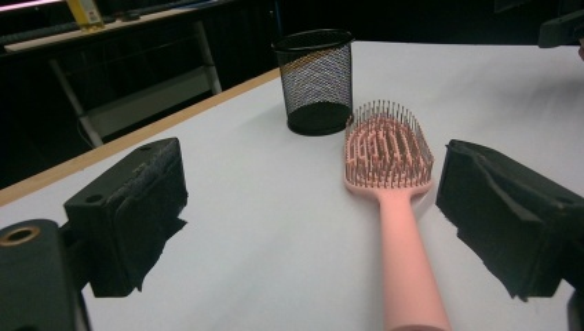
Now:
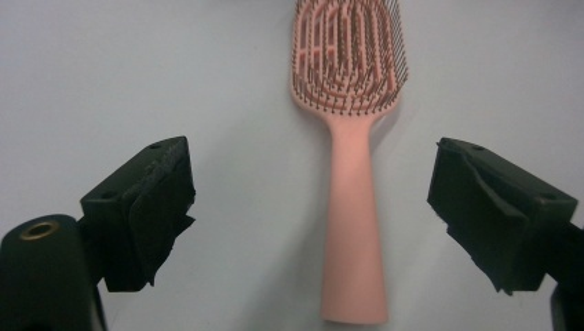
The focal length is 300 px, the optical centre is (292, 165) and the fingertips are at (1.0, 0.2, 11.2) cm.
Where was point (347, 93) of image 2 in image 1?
[388, 176]
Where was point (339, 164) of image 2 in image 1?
[387, 218]
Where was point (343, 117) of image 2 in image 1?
[387, 189]
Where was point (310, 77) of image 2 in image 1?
[359, 172]
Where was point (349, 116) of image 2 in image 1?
[391, 188]
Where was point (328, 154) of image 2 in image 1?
[378, 220]
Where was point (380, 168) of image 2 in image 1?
[427, 232]
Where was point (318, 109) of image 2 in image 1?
[367, 187]
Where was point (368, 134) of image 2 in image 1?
[410, 200]
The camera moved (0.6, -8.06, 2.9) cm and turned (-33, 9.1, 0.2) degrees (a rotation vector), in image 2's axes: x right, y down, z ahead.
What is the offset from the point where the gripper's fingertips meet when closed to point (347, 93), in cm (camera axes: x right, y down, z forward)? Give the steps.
Match in image 1: (388, 176)
Lens distortion: small
Without the rotation = (388, 176) rotated by (33, -9.1, -0.2) degrees = (347, -12)
Parallax in y = -12 - 93 = -105 px
Pixels from centre = -12 - 165 = -177 px
Depth = (focal length * move down - pixels from centre * move ahead) / parallax = (300 * (-8.06) - (-177) * 2.9) / (-105) = (-2418 - (-513.3)) / (-105) = -1904.7 / (-105) = 18.1 cm
Right of the camera = (x - centre x) * depth / focal length = (347 - 292) * 18.1 / 300 = 3.3 cm
Down from the camera = (y - centre y) * depth / focal length = (93 - 165) * 18.1 / 300 = -4.3 cm
Offset = (right, down, depth) - fingertips = (3.3, -4.3, 18.1) - (1.0, 0.2, 11.2) = (2.3, -4.5, 6.9) cm
Between the fingers? no
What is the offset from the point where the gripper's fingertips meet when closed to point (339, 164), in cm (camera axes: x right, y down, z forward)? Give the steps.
Match in image 1: (387, 218)
Lens distortion: small
Without the rotation = (387, 218) rotated by (33, -9.1, -0.2) degrees = (340, 38)
Parallax in y = 38 - 164 = -126 px
Pixels from centre = 38 - 165 = -127 px
Depth = (focal length * move down - pixels from centre * move ahead) / parallax = (300 * (-8.06) - (-127) * 2.9) / (-126) = (-2418 - (-368.3)) / (-126) = -2049.7 / (-126) = 16.3 cm
Right of the camera = (x - centre x) * depth / focal length = (339 - 292) * 16.3 / 300 = 2.6 cm
Down from the camera = (y - centre y) * depth / focal length = (164 - 165) * 16.3 / 300 = -0.1 cm
Offset = (right, down, depth) - fingertips = (2.6, -0.1, 16.3) - (1.0, 0.2, 11.2) = (1.6, -0.3, 5.1) cm
Between the fingers? no
